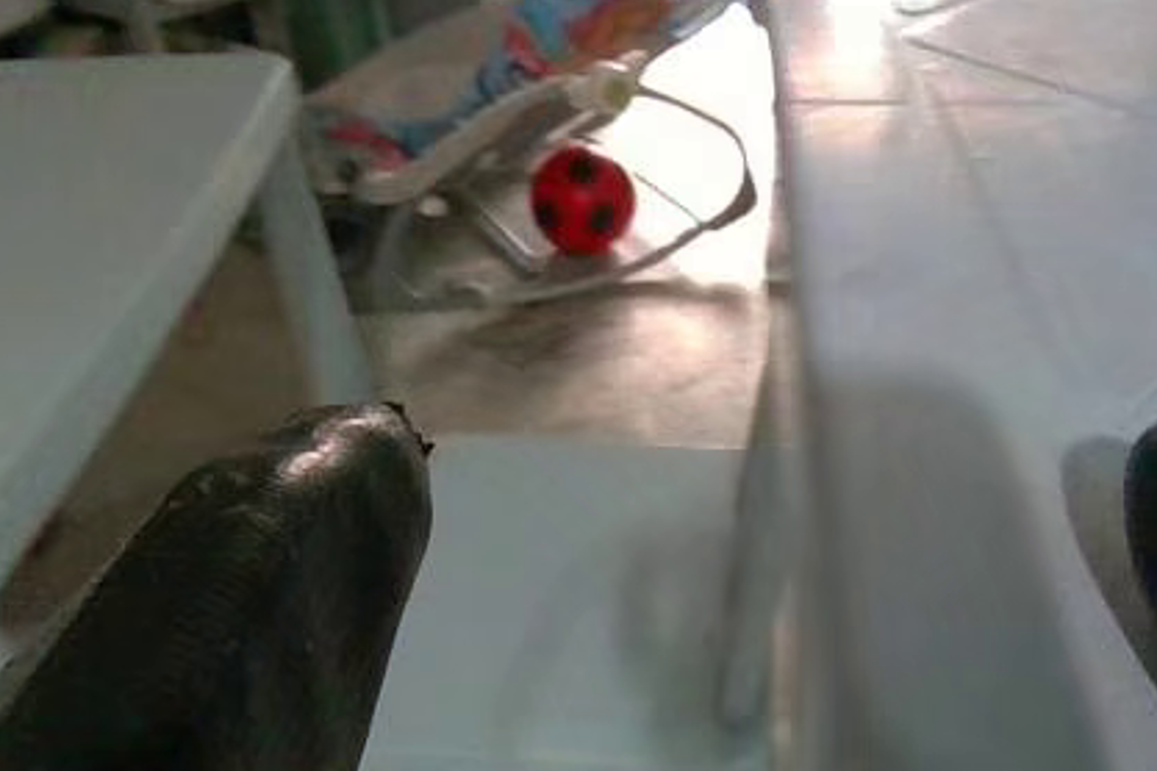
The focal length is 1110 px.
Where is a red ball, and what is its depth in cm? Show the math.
Pixel: (581, 195)
Edge pixels: (582, 145), (582, 253)
Apparent size = 253 - 145 = 108 px
Physical size ~ 13.0 cm
Depth = focal length * physical size / apparent size = 1110 * 13.0 / 108 = 133.6 cm
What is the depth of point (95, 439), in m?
0.617
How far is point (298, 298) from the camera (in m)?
0.997
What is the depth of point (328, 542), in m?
0.079
